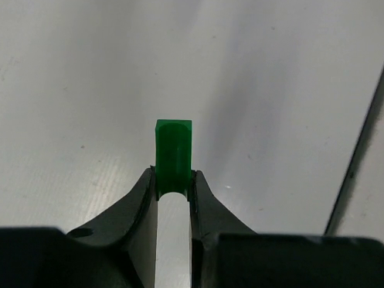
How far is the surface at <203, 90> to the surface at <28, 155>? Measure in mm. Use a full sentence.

A string stretched from the surface at <203, 90> to the surface at <28, 155> would measure 198 millimetres.

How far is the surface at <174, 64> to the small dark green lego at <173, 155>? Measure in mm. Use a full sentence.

A string stretched from the surface at <174, 64> to the small dark green lego at <173, 155> would measure 215 millimetres.

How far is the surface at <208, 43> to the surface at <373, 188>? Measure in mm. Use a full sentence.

A string stretched from the surface at <208, 43> to the surface at <373, 188> would measure 245 millimetres.

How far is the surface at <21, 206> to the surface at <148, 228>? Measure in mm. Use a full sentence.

A string stretched from the surface at <21, 206> to the surface at <148, 228> would measure 288 millimetres.

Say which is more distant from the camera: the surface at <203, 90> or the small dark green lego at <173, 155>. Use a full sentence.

When the surface at <203, 90> and the small dark green lego at <173, 155> are compared by camera distance, the farther is the surface at <203, 90>.

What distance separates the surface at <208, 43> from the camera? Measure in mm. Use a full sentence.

The z-distance from the camera to the surface at <208, 43> is 330 millimetres.

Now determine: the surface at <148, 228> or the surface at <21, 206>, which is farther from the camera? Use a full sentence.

Of the surface at <148, 228> and the surface at <21, 206>, the camera is farther from the surface at <21, 206>.

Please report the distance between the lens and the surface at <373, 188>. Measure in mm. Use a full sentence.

Relative to the camera, the surface at <373, 188> sits at a depth of 340 millimetres.

